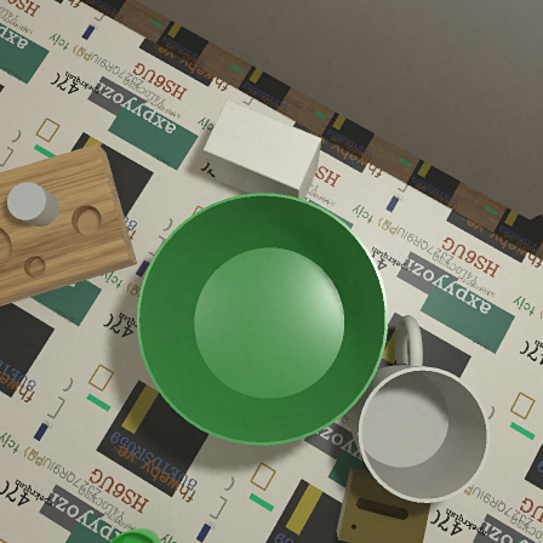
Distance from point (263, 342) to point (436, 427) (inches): 6.5
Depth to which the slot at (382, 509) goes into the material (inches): 0.6
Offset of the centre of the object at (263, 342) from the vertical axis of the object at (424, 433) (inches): 5.5
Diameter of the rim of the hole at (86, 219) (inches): 1.0
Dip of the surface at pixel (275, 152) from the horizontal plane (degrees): 0
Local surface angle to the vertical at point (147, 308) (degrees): 2
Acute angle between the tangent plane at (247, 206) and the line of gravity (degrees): 3
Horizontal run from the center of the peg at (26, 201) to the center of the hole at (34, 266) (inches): 2.0
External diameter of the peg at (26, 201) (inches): 1.2
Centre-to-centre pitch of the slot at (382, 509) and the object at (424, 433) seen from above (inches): 2.9
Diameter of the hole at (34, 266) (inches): 0.7
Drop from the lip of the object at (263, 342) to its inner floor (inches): 4.8
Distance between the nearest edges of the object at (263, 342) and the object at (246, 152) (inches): 0.7
